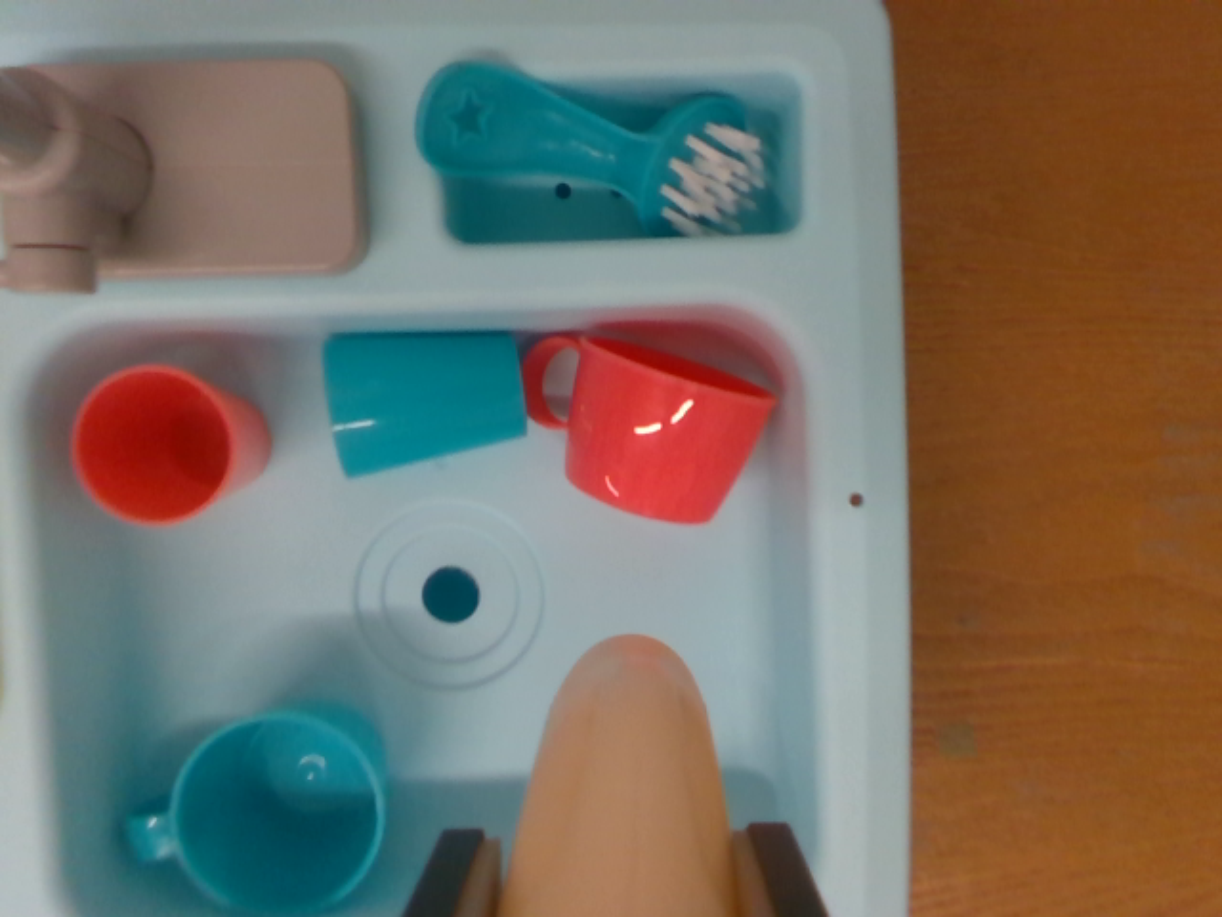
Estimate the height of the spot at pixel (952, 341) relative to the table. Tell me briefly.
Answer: The spot at pixel (952, 341) is 0.000 metres above the table.
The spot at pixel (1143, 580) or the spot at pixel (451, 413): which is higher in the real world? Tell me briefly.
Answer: The one that's higher is the spot at pixel (451, 413).
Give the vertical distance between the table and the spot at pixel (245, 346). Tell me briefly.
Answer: Measured up from the table, the spot at pixel (245, 346) is at 0.039 metres.
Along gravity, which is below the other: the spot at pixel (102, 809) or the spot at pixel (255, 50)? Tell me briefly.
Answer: The one that's lower is the spot at pixel (102, 809).
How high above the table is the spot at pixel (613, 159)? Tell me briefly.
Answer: The spot at pixel (613, 159) is 0.084 metres above the table.
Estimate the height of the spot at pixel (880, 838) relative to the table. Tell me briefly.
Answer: Relative to the table, the height of the spot at pixel (880, 838) is 0.100 metres.
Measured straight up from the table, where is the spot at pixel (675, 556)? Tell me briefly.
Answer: Relative to the table, the height of the spot at pixel (675, 556) is 0.035 metres.
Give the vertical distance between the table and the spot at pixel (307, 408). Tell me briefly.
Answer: Measured up from the table, the spot at pixel (307, 408) is at 0.035 metres.
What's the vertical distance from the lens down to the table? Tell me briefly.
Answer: The lens's height over the table is 0.394 metres.
